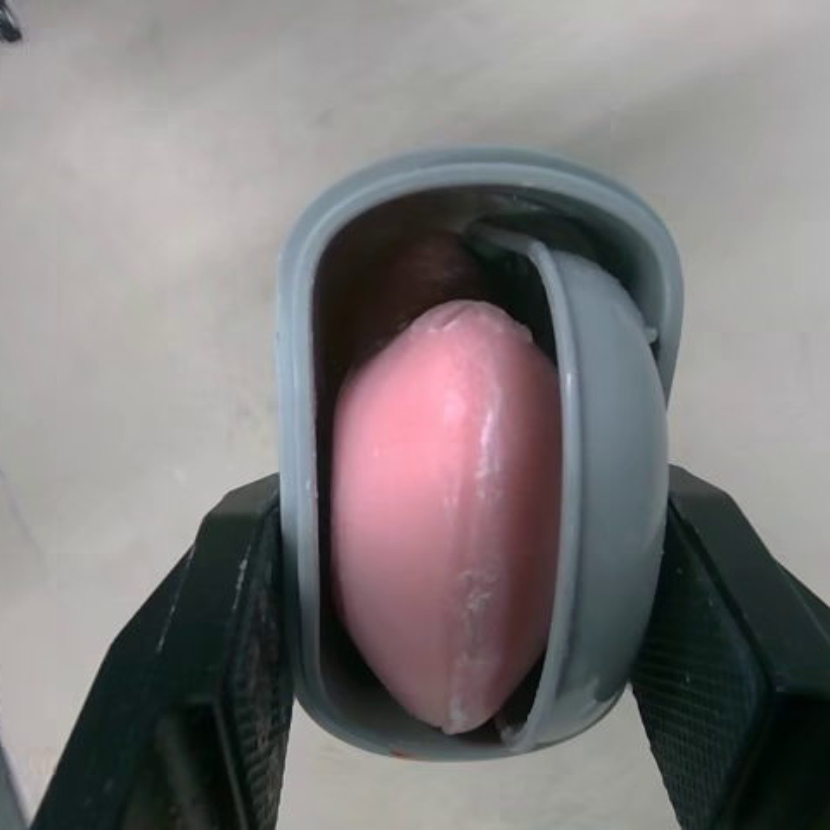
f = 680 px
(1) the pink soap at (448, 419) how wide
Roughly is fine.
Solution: about 2 centimeters
